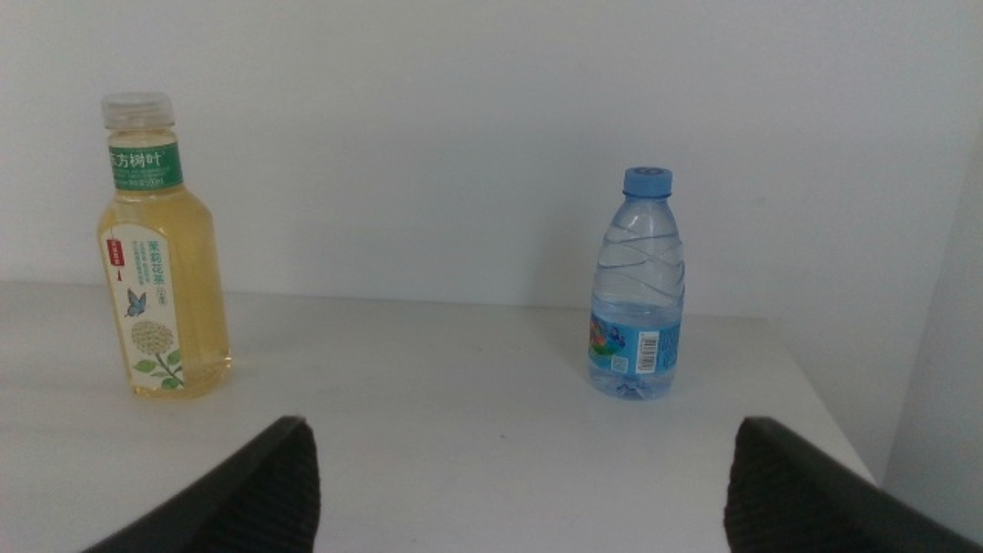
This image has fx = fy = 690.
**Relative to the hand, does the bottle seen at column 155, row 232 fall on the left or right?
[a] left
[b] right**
[a]

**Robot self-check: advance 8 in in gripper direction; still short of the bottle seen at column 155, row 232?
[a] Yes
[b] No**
[a]

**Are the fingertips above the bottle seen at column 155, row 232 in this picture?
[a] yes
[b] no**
[b]

